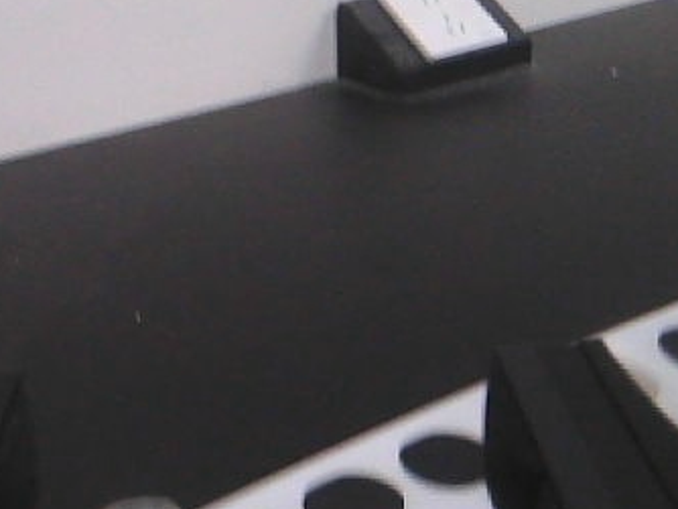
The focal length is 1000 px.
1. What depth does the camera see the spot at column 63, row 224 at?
61.2 centimetres
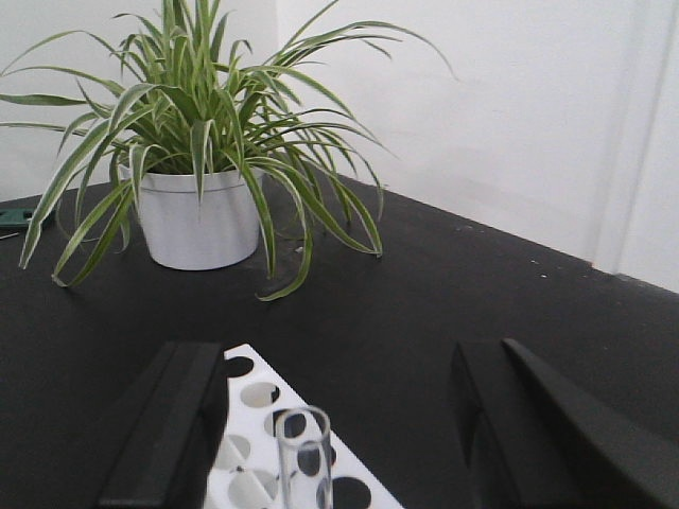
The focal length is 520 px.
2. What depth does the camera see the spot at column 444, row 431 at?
41.3 centimetres
